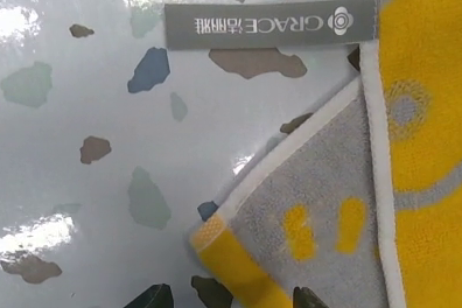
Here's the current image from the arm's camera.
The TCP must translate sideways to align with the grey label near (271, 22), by 0.013 meters to the right.
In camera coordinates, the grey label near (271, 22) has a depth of 0.140 meters.
